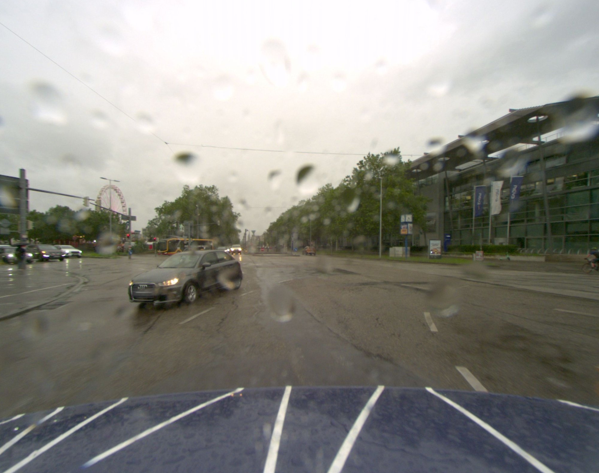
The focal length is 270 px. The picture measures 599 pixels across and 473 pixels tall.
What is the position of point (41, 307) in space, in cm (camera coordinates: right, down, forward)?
(-742, 203, 746)

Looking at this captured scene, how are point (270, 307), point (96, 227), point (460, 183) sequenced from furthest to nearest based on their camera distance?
point (460, 183)
point (96, 227)
point (270, 307)

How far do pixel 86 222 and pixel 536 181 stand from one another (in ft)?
246

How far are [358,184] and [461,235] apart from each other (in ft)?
86.1

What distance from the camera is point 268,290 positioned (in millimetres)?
9751

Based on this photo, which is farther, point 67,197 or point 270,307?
point 67,197

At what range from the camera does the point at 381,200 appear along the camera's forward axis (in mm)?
42208

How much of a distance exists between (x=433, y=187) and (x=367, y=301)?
63455 mm

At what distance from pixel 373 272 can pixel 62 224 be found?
64.4m

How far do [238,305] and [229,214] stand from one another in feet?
200

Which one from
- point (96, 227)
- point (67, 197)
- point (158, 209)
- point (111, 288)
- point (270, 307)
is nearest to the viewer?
point (270, 307)

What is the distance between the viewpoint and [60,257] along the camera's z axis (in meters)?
26.0

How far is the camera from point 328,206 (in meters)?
59.7

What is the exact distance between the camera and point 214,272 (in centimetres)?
799

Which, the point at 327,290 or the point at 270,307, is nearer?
the point at 270,307

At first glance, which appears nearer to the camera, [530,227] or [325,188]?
[530,227]

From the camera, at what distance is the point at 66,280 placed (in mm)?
12716

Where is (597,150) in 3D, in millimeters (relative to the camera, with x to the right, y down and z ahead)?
(37086, -10646, 36174)

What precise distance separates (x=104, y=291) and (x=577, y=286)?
18.5m

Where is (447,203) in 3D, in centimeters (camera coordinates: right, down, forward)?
(3219, -718, 6158)

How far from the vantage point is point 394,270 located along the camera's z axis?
53.0 feet

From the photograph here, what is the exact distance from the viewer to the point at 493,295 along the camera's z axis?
877 centimetres

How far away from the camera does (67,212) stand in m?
55.3
